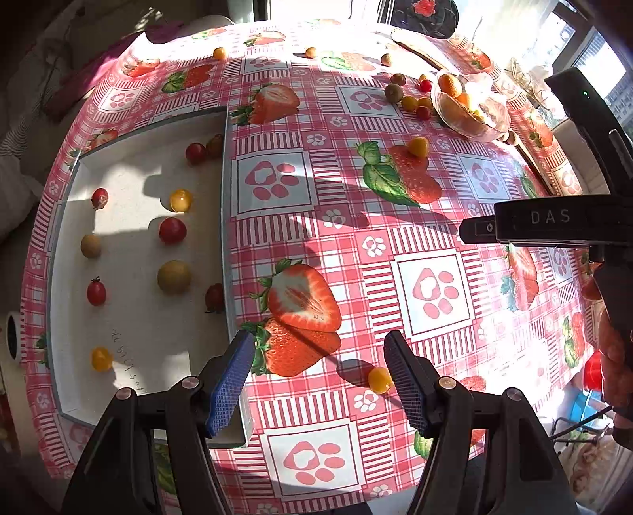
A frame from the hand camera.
### Locate the white tray with one point. Answer skip if you can't see it.
<130, 317>

### Estimate depth: the red tomato near <172, 230>. Answer in cm. No need to be exact. Answer skip if you can't see it.
Somewhere near 17 cm.

### Point to a yellow fruit, then give the depth in cm. Answer skip if you can't see it.
<379, 380>, 16 cm

### Point <521, 185> — depth (cm)? No need to be exact.
Point <521, 185> sits about 25 cm away.

